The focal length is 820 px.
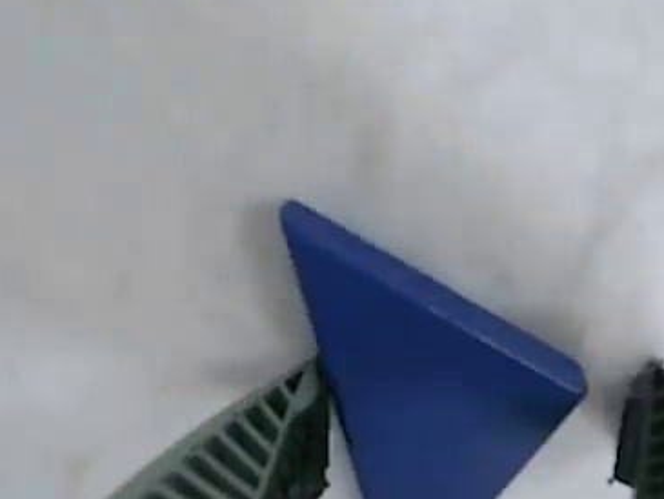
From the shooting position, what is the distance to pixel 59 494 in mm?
130

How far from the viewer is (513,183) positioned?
109 millimetres

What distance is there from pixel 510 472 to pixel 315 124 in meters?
0.055

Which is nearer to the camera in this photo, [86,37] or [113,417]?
[86,37]

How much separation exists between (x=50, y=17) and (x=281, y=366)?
0.056m

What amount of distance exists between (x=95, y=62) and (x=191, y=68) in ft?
0.039

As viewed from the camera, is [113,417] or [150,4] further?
[113,417]

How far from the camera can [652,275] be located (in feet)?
0.371

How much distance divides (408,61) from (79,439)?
2.93 inches

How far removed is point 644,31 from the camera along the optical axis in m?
0.101

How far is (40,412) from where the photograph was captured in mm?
125

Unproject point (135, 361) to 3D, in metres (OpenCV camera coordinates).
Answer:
(-0.028, 0.016, 0.121)

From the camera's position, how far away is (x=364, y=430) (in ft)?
0.380

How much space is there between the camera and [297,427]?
109mm

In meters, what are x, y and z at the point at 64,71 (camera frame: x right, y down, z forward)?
(-0.034, -0.022, 0.106)

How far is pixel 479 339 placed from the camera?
0.106 meters

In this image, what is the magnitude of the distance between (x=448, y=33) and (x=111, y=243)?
0.053m

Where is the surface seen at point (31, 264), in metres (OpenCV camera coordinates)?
(-0.041, 0.002, 0.116)

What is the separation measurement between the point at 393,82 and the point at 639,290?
4.6 cm

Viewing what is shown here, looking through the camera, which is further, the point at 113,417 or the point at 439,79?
the point at 113,417

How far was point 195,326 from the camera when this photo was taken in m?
0.119
